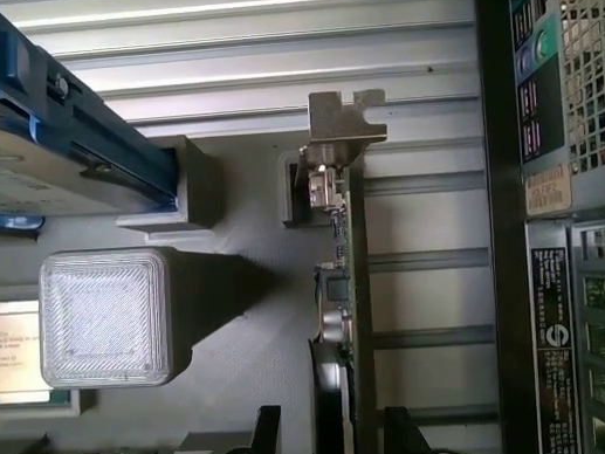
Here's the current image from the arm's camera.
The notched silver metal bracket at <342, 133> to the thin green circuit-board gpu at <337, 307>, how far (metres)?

0.067 m

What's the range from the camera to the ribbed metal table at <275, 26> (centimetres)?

24.8 cm

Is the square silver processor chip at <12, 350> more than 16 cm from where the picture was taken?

yes

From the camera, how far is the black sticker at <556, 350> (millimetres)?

207 mm

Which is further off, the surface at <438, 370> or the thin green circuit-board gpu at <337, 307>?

the surface at <438, 370>

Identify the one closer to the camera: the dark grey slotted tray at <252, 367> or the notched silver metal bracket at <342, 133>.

the notched silver metal bracket

